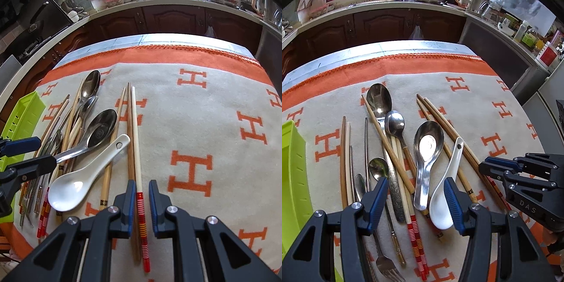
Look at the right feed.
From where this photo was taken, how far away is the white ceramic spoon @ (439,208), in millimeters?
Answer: 141 mm
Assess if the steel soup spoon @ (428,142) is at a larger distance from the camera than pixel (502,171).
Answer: yep
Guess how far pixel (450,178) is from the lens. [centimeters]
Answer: 11 cm
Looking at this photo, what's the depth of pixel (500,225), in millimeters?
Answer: 61 mm
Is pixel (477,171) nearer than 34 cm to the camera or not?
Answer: yep
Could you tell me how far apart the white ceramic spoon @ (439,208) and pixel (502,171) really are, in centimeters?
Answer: 9 cm
